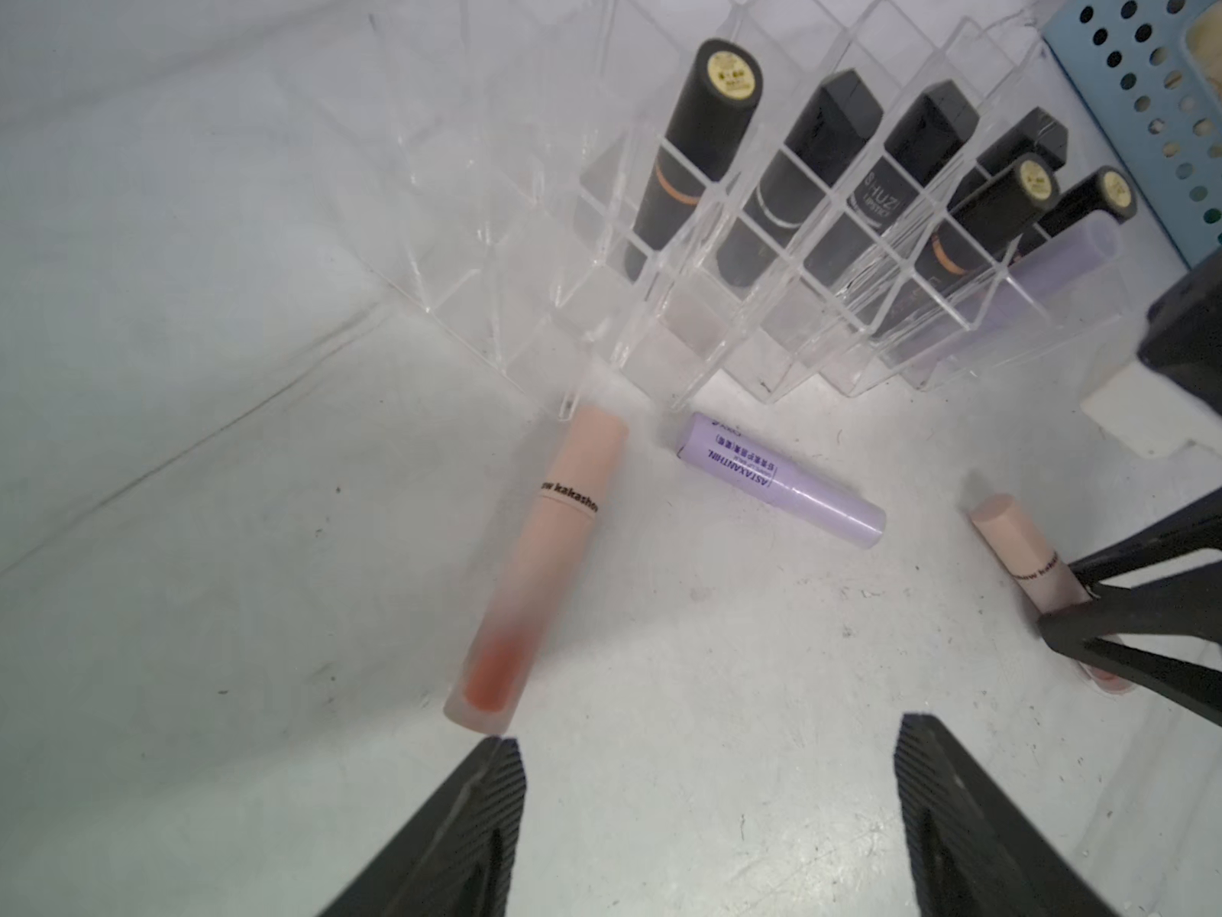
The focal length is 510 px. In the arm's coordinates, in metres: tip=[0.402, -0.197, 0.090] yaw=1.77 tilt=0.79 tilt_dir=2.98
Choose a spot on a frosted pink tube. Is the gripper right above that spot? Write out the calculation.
Frosted pink tube: at (540, 571)
Going straight down, the gripper lands at: (603, 694)
Offset right in the picture ≈ -0.022 m
Offset up in the picture ≈ 0.034 m
Picture right, in the arm's axes = (cos(yaw), sin(yaw)) = (cos(1.77), sin(1.77)) = (-0.198, 0.980)
Picture up, in the arm's axes = (-sin(yaw), cos(yaw)) = (-0.980, -0.198)
Move = offset right × picture right + offset up × picture up = -0.022 × (-0.198, 0.980) + 0.034 × (-0.980, -0.198) = (-0.029, -0.028) m
Goal = tip + move = (0.402, -0.197) + (-0.029, -0.028) = (0.373, -0.225) m
Distance to move = √((-0.029)² + (-0.028)²) = 0.040 m
Lined up (within 0.02 m)? 0.040 ≥ 0.02, so no
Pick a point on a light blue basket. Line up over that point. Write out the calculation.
Light blue basket: at (1217, 192)
Going straight down, the gripper lands at: (603, 694)
Offset right in the picture ≈ 0.327 m
Offset up in the picture ≈ 0.232 m
Picture right, in the arm's axes = (cos(yaw), sin(yaw)) = (cos(1.77), sin(1.77)) = (-0.198, 0.980)
Picture up, in the arm's axes = (-sin(yaw), cos(yaw)) = (-0.980, -0.198)
Move = offset right × picture right + offset up × picture up = 0.327 × (-0.198, 0.980) + 0.232 × (-0.980, -0.198) = (-0.292, 0.275) m
Goal = tip + move = (0.402, -0.197) + (-0.292, 0.275) = (0.110, 0.078) m
Distance to move = √((-0.292)² + 0.275²) = 0.401 m
Already lined up (within 0.02 m)? 0.401 ≥ 0.02, so no
